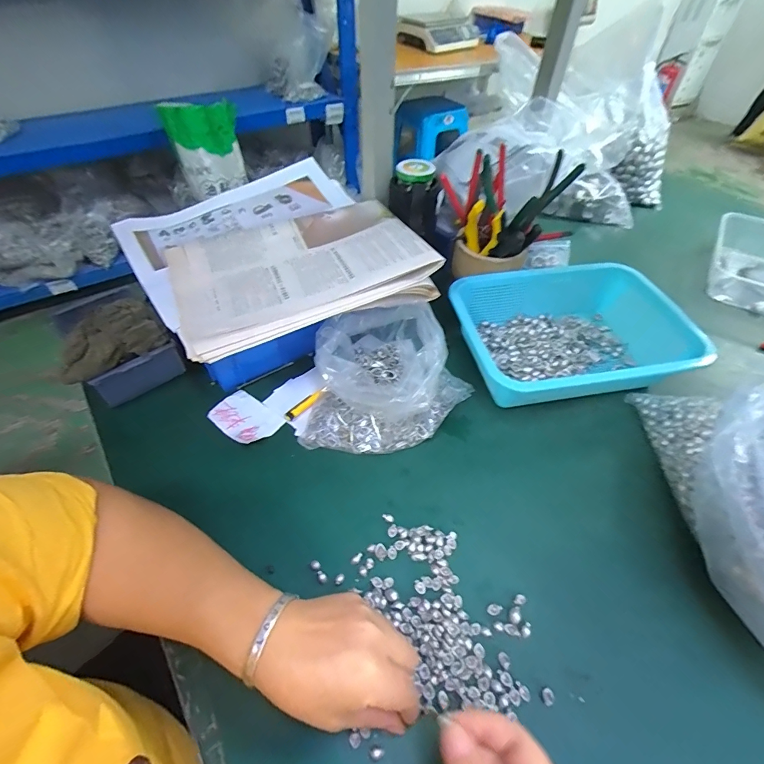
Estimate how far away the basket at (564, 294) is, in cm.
50.3
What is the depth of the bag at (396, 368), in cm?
44.2
